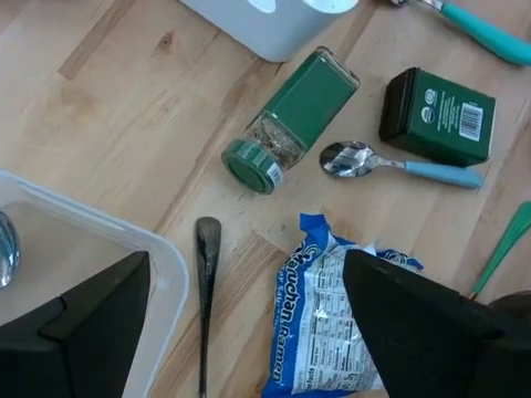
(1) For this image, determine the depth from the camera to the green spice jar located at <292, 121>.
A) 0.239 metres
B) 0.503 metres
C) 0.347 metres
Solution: A
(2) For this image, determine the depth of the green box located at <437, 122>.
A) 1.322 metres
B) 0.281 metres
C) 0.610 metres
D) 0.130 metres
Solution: B
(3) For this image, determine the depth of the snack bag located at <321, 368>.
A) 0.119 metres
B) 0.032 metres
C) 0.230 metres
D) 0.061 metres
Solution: C
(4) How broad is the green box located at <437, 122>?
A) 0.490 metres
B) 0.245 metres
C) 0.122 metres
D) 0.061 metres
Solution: D
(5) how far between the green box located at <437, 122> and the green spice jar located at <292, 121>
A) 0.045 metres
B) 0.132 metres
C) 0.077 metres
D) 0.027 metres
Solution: B
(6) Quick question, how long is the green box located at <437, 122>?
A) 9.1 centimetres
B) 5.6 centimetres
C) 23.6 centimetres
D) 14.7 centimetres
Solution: A
